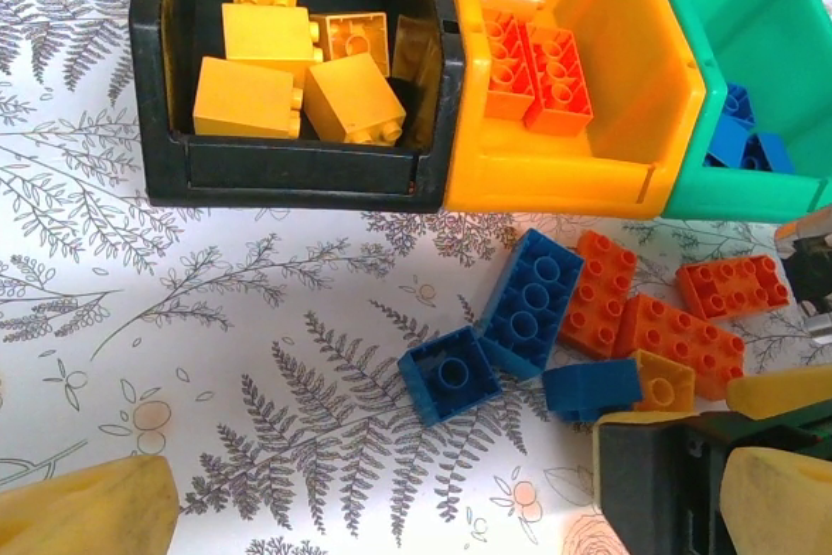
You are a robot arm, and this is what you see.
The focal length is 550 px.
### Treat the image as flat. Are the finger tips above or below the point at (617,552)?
Above.

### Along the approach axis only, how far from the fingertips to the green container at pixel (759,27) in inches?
12.7in.

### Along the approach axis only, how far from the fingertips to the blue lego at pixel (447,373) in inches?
4.9in.

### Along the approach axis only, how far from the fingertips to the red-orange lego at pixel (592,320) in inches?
6.5in.

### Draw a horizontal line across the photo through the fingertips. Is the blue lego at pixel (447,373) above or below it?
Above.

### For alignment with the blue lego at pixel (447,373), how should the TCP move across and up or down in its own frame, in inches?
Right 0.1in / down 2.7in.

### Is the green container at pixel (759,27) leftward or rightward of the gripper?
Right.

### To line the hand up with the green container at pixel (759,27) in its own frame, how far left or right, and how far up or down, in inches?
Right 8.1in / up 2.4in.

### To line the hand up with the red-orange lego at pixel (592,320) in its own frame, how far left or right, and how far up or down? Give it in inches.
Right 2.9in / down 2.6in.

